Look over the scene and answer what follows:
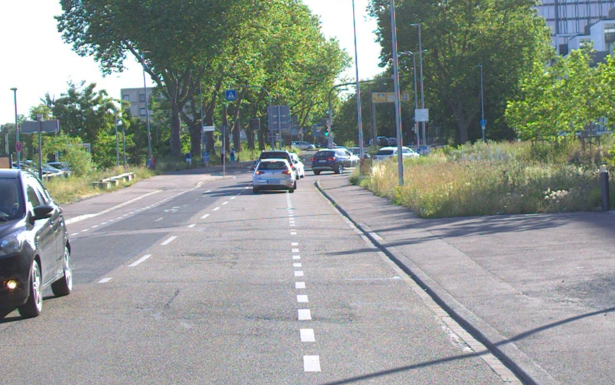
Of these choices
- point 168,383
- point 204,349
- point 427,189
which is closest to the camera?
point 168,383

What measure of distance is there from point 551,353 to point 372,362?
1.34 metres

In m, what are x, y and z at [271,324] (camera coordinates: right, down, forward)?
(-0.32, 1.15, 14.40)

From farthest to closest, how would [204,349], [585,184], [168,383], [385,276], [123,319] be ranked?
[585,184], [385,276], [123,319], [204,349], [168,383]

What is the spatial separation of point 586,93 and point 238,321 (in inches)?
2148

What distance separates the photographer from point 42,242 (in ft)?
55.9

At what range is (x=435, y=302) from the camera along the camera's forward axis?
1649 centimetres

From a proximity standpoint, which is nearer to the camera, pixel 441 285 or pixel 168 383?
pixel 168 383

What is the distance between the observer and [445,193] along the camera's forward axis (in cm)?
3941

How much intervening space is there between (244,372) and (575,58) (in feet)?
224

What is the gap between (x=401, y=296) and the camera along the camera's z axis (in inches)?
685

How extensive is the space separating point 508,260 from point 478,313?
6.03 metres

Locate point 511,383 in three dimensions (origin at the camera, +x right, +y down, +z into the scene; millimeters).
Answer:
(1375, 1280, 11079)

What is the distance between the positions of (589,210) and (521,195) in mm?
5552

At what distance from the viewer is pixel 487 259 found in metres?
21.7

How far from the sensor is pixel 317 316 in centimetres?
1522

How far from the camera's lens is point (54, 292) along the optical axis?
17.3 meters

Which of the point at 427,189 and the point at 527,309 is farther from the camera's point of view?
the point at 427,189

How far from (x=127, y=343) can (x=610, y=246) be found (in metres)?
11.0

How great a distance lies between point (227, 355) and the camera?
488 inches

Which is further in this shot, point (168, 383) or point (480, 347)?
point (480, 347)

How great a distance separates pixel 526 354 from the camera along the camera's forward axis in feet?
40.2

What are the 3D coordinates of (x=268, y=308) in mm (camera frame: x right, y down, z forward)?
(-382, 1122, 16002)
